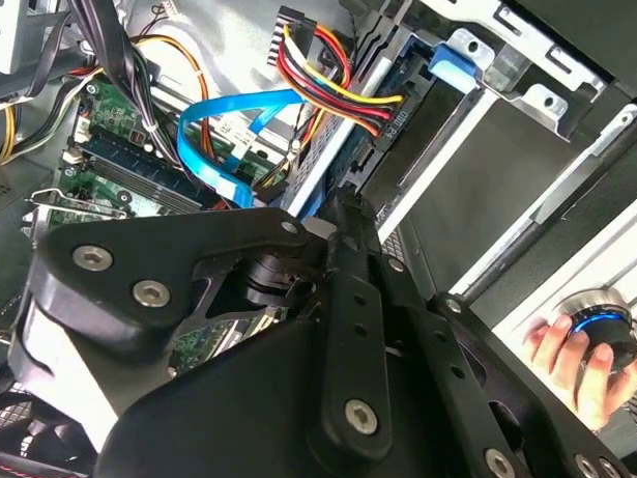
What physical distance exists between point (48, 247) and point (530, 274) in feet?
0.55

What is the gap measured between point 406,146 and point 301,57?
0.05m

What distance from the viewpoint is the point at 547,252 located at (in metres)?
0.16

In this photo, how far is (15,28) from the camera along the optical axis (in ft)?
0.44

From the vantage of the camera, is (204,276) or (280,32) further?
(280,32)

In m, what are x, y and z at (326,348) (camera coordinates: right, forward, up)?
(0.001, 0.073, -0.019)

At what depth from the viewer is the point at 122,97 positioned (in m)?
0.29

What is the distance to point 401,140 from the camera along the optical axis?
16.3 centimetres

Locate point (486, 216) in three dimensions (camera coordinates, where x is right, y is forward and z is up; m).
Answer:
(0.091, 0.223, 0.012)

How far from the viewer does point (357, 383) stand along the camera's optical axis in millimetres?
68

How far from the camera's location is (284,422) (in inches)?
2.51

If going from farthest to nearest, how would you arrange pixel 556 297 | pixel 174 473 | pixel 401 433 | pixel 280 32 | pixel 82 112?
pixel 556 297, pixel 82 112, pixel 280 32, pixel 401 433, pixel 174 473

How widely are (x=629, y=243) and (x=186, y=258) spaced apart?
0.42 metres

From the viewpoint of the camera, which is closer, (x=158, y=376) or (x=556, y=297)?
(x=158, y=376)

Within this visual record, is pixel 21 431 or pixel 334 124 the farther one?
pixel 21 431

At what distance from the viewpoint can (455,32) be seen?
13.6 cm

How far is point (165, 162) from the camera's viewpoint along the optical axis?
0.31 meters

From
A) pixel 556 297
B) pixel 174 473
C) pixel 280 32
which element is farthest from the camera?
pixel 556 297

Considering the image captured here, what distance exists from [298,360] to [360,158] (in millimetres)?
109

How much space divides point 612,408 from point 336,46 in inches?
17.10

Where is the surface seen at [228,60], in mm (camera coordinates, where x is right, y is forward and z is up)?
(-63, 288, 126)

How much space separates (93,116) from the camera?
295 mm

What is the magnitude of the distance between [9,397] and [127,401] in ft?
1.12
